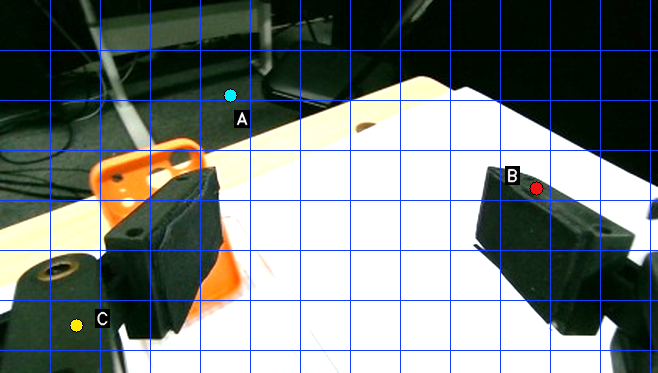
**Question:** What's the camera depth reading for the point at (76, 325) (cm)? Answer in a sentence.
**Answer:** Judging by eye, the point at (76, 325) is 5.1 centimeters from the camera.

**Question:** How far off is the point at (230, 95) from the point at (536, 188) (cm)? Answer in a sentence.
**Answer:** The distance from the point at (536, 188) to the point at (230, 95) is 175.7 centimeters.

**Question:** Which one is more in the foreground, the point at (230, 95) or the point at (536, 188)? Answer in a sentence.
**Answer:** Of the point at (536, 188) and the point at (230, 95), the one nearer the lens is the point at (536, 188).

